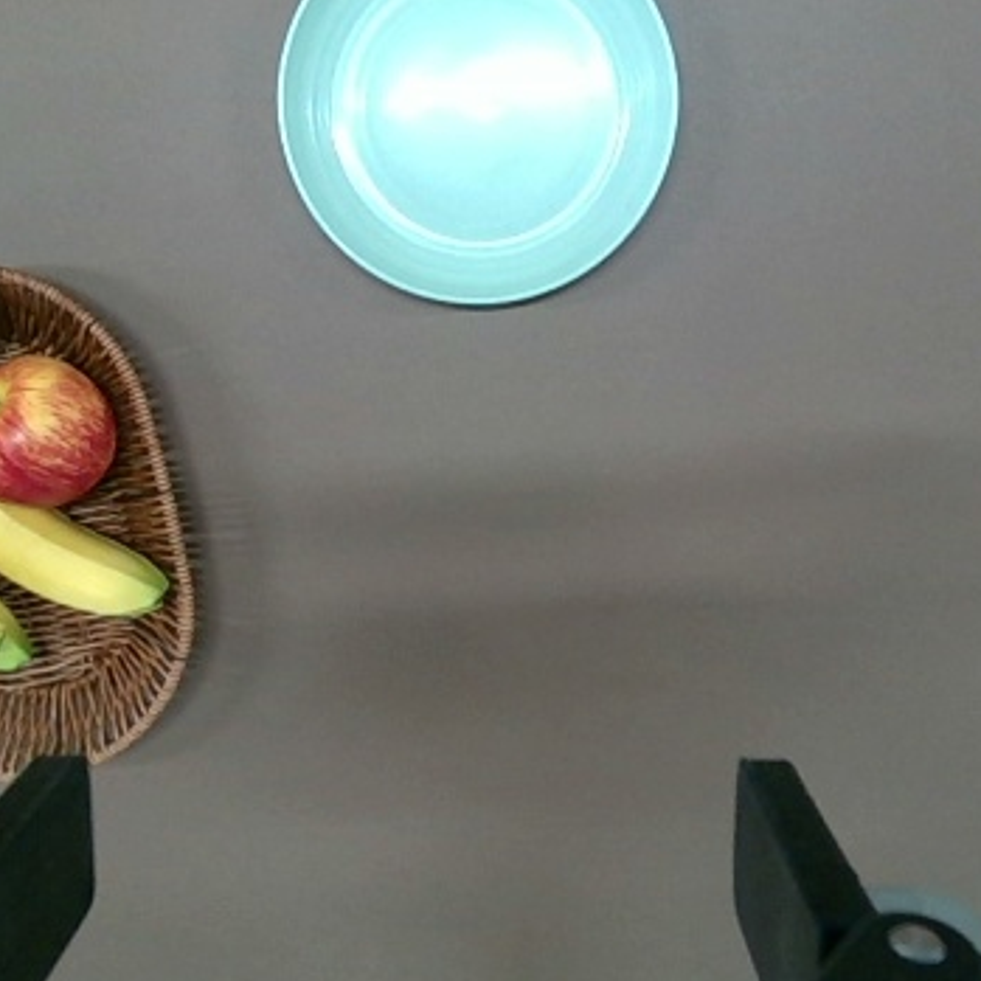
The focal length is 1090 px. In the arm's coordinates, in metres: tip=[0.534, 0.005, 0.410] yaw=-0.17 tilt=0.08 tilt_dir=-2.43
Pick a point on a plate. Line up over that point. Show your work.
Plate: at (473, 68)
Spot straight below the gripper: (508, 369)
Error right in the picture ≈ -0.015 m
Error up in the picture ≈ 0.154 m
Picture right, in the arm's axes = (cos(yaw), sin(yaw)) = (cos(-0.17), sin(-0.17)) = (0.986, -0.169)
Picture up, in the arm's axes = (-sin(yaw), cos(yaw)) = (0.169, 0.986)
Move = error right · picture right + error up · picture up = -0.015 · (0.986, -0.169) + 0.154 · (0.169, 0.986) = (0.011, 0.154) m
Target = tip + move = (0.534, 0.005) + (0.011, 0.154) = (0.545, 0.159) m
Length of the move = √(0.011² + 0.154²) = 0.154 m
Lined up to begin with (within 0.02 m)? 0.154 ≥ 0.02, so no
